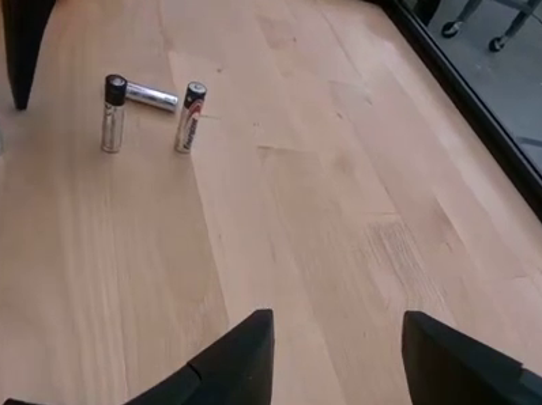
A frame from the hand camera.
Query: In a straight line, how far is the small dark battery at (115, 82) from the fingertips?
Result: My estimate: 0.163 meters.
Query: In a straight line, how far is the silvery battery at (142, 94) from the fingertips?
Result: My estimate: 0.213 meters.
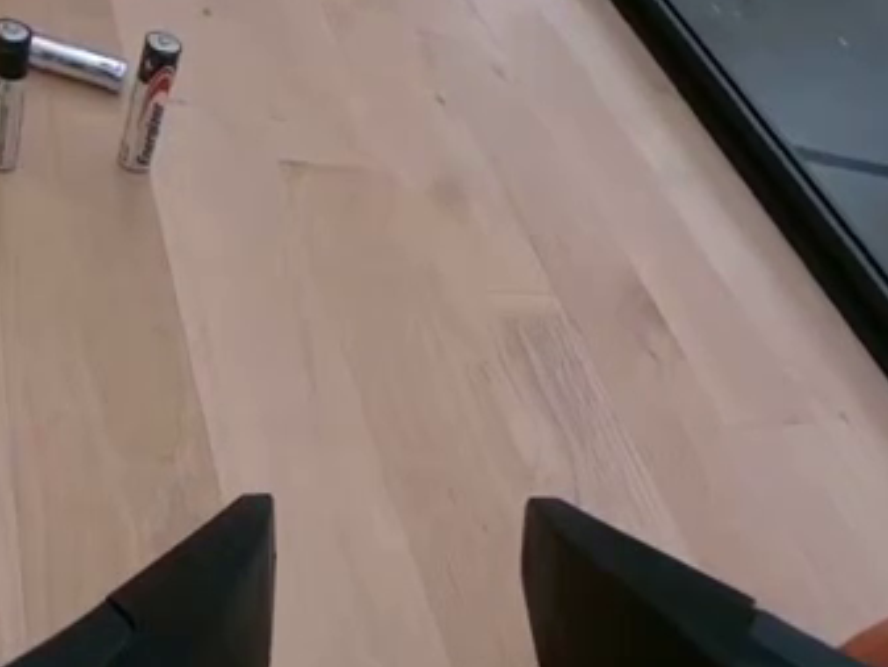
Query: In a straight line, how far is the silvery battery at (69, 59) from the fingertips?
Result: My estimate: 0.211 meters.
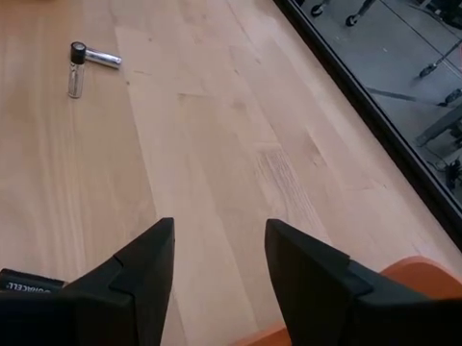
Query: In a straight line, how far is the small dark battery at (78, 47) from the fingertips?
Result: My estimate: 0.162 meters.
